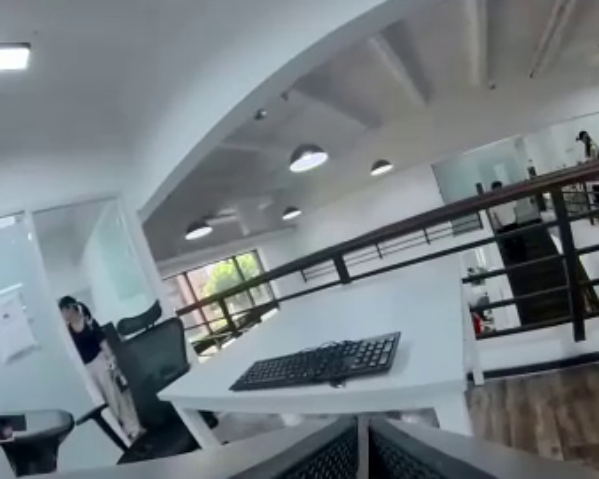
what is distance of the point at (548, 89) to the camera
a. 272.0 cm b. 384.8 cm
b
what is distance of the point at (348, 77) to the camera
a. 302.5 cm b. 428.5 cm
b
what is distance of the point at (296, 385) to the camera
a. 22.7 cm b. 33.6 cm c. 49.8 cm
c
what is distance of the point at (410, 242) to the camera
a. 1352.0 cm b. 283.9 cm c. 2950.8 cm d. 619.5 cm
d
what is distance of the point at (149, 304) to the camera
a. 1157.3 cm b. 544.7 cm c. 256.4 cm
c
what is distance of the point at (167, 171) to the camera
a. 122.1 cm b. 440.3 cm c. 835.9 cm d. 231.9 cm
d
